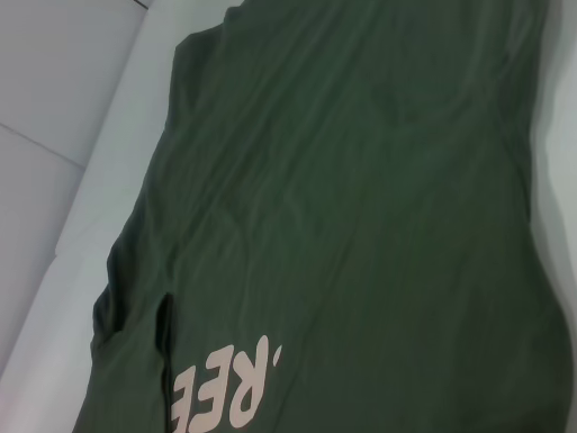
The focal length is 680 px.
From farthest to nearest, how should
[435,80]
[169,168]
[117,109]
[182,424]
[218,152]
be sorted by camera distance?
[117,109] > [169,168] > [218,152] > [182,424] > [435,80]

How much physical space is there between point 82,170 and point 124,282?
22.89 inches

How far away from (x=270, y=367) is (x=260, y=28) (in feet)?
1.38

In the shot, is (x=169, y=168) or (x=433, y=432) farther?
(x=169, y=168)

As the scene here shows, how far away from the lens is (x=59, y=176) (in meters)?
1.15

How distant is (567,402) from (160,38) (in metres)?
1.01

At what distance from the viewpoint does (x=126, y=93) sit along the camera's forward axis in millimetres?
1159

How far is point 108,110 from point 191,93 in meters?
0.51

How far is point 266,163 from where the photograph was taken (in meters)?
0.52

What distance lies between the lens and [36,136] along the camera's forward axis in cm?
115.3

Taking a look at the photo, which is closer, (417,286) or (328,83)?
(417,286)

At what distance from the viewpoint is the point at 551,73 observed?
31.2 cm

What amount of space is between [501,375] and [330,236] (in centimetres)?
15.1

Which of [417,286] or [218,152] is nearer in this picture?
[417,286]

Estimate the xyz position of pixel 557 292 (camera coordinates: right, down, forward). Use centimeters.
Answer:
(10.1, 2.9, 25.9)

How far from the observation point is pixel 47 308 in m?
0.93

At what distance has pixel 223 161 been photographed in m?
0.60

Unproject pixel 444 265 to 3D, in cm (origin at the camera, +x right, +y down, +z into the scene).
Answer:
(6.9, 2.2, 30.2)

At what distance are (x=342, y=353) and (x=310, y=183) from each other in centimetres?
13.9

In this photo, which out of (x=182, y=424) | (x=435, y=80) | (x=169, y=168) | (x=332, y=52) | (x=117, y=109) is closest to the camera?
(x=435, y=80)

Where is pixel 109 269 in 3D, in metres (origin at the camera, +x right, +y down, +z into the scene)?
(-0.178, 0.053, 0.680)

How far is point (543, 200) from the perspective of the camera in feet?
0.93

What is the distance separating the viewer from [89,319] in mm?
736
